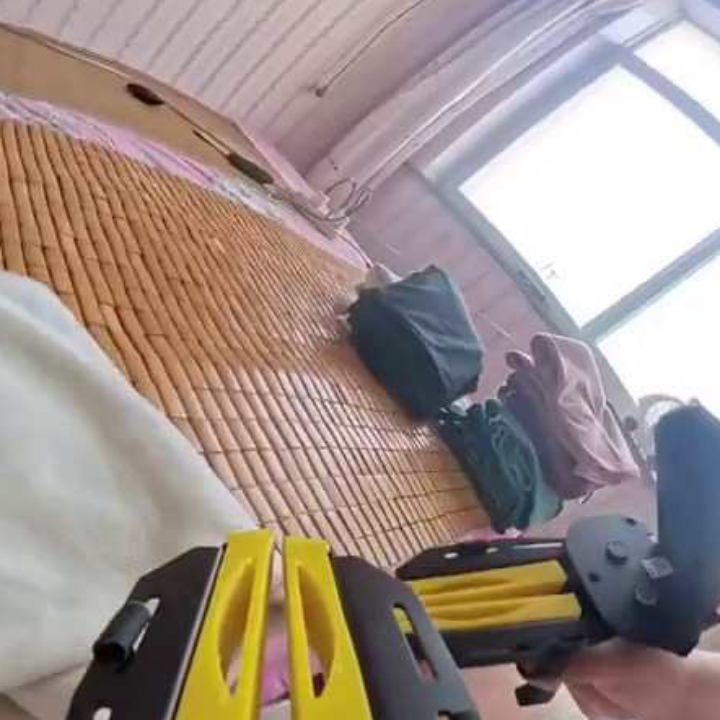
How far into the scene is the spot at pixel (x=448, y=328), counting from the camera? 0.96 m
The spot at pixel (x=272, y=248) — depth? 0.98 m
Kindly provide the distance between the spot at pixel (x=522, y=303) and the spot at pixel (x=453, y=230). 0.47 m
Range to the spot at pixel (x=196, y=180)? 0.97 m
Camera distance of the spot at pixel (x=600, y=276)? 2.01 m
